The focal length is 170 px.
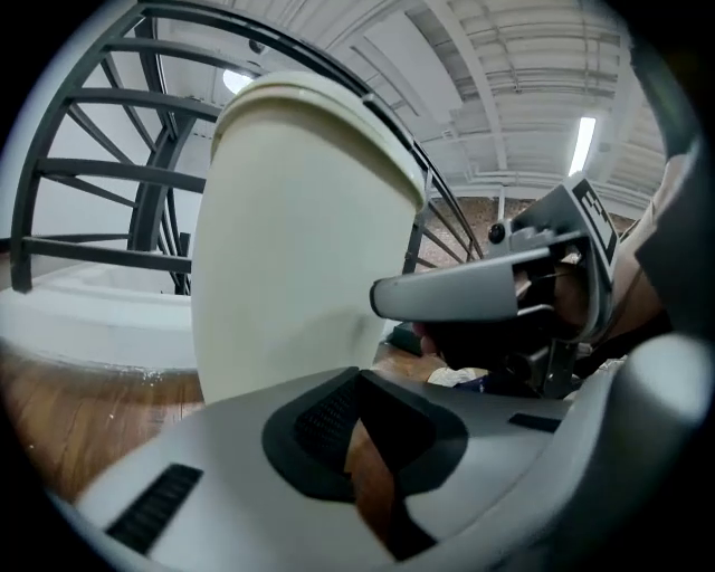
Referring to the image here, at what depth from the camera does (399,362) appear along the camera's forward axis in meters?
0.597

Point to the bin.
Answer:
(295, 222)

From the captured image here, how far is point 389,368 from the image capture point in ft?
1.797
